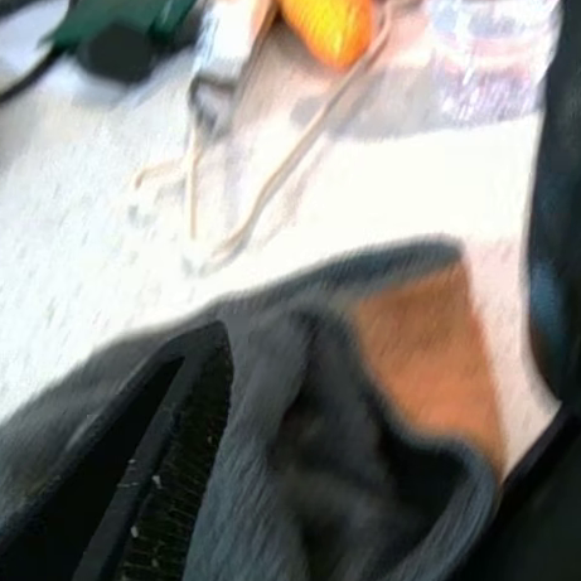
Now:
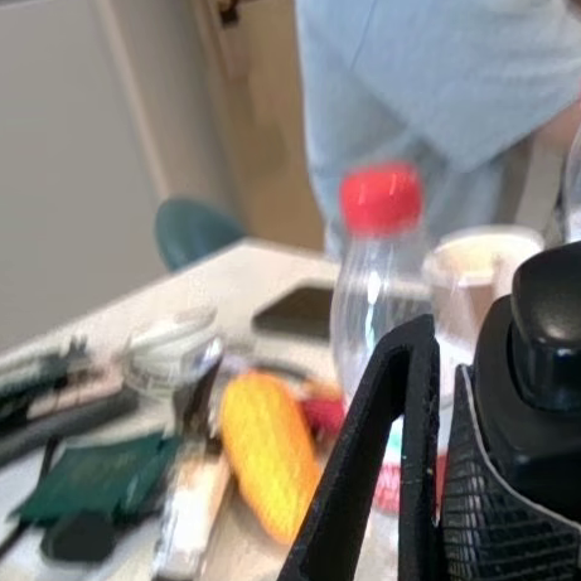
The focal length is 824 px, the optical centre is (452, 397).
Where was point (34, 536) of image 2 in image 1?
[68, 60]
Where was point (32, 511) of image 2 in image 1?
[63, 36]
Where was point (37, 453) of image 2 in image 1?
out of view
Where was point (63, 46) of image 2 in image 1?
out of view
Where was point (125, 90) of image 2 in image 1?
out of view
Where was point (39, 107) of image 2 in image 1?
out of view
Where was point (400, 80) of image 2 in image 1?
out of view
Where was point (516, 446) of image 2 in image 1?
moved
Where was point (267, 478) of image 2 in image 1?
out of view
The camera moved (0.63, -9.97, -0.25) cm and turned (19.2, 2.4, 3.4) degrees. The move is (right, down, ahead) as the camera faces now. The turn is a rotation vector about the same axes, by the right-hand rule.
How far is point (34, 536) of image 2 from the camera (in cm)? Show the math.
Match in image 1: (68, 60)
Lens distortion: small
Corrected for the turn = (68, 60) rotated by (-19.2, -2.4, -3.4) degrees = (43, 372)
Shift in y = 372 - 536 = -164 px
Pixels from centre = 372 - 397 = -25 px
Depth = (focal length · move down - pixels from centre · move ahead) / shift = (824 · (-9.97) - (-25) · (-0.25)) / (-164) = (-8215.28 - 6.25) / (-164) = -8221.53 / (-164) = 50.1 cm
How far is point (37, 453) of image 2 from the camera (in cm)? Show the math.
Match in image 1: out of view, so can't triangulate
Estimated depth ≈ 57.3 cm
